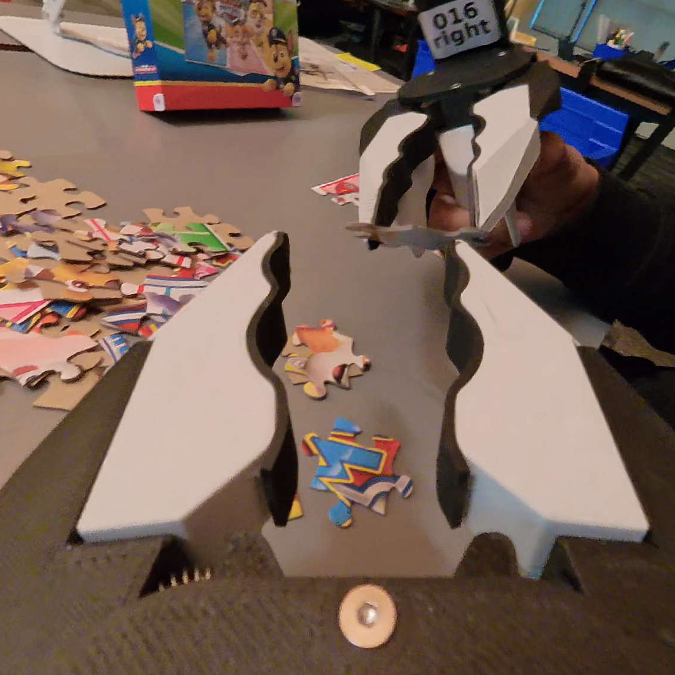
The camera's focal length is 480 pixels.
**From where this photo was taken, how far away is the spot at pixel (644, 311)?**
roughly 350 mm

**What's the distance between the spot at pixel (644, 311) and the spot at pixel (668, 446)?**
roughly 338 mm

**Depth to the spot at pixel (16, 517), please.**
roughly 70 mm

**Going by depth from the camera, is the spot at pixel (133, 414) the nearer one relative to the spot at pixel (460, 624)? Write 1 for yes and 0 for no.**
0

**distance camera the spot at pixel (618, 241)**
roughly 323 mm

